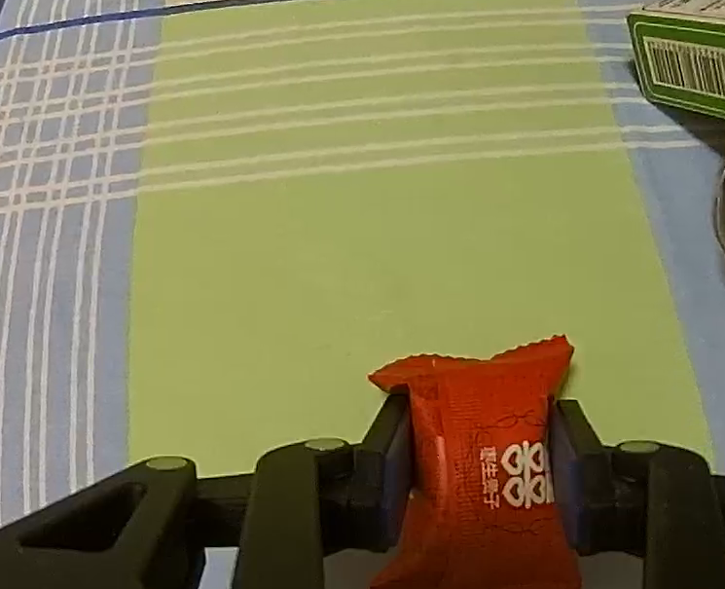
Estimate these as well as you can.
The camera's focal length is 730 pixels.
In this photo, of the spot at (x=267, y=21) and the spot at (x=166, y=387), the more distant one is the spot at (x=267, y=21).
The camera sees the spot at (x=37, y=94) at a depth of 9 inches.
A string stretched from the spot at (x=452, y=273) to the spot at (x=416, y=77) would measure 3 inches.
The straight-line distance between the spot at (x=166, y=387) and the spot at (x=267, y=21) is 5 inches.
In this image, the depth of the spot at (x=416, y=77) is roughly 9 inches.
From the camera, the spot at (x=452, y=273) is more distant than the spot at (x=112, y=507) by 4 inches.
